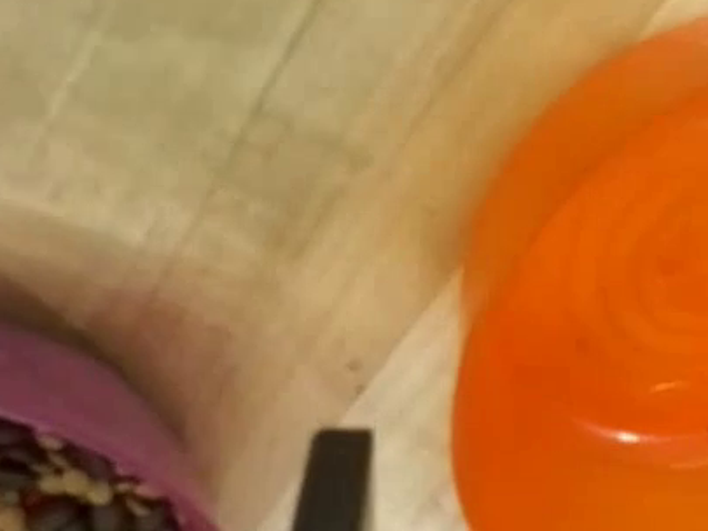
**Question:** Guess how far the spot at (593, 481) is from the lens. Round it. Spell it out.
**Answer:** twenty-five centimetres

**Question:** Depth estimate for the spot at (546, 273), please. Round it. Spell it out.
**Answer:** twenty-three centimetres

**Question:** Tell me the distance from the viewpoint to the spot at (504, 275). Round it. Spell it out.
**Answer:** twenty-one centimetres

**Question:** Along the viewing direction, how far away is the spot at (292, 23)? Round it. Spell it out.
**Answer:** twenty-one centimetres

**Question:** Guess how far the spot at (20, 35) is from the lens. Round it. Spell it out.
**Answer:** twenty-one centimetres

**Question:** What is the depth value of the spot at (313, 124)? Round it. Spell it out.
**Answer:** twenty-two centimetres

